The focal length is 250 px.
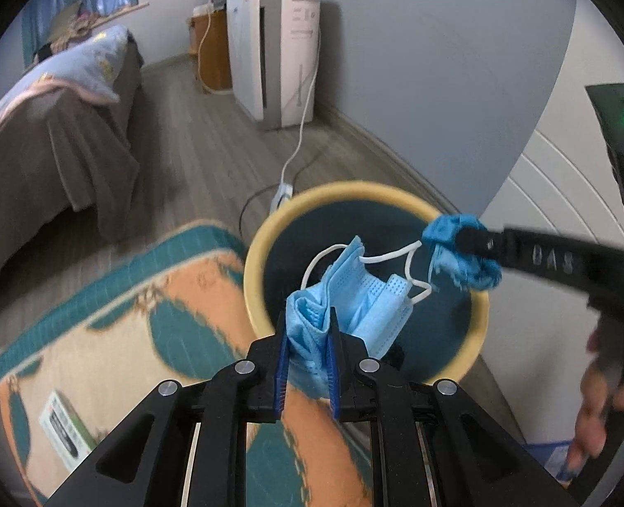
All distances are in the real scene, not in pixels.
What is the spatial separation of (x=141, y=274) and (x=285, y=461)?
0.240 m

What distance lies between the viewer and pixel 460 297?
258mm

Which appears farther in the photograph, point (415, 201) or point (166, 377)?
point (415, 201)

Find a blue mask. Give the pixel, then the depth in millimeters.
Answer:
(352, 305), 128 millimeters

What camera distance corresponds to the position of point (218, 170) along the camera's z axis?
722 millimetres

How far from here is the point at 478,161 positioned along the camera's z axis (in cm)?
46.1

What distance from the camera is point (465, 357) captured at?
0.190m

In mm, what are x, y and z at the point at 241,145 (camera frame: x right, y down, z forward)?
(-245, -377, 806)

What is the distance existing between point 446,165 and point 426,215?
1.209ft

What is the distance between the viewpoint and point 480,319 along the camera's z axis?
212mm

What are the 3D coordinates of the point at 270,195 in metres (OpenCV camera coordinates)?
(-0.112, -0.156, 0.664)

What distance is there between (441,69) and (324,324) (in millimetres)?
627

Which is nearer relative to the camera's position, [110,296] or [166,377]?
[166,377]

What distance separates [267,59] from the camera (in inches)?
24.88

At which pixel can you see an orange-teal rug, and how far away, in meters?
[104, 334], 0.202 meters

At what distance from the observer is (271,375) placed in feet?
0.239

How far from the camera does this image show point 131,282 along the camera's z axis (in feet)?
0.764

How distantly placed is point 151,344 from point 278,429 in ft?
0.485

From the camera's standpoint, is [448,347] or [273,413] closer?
[273,413]
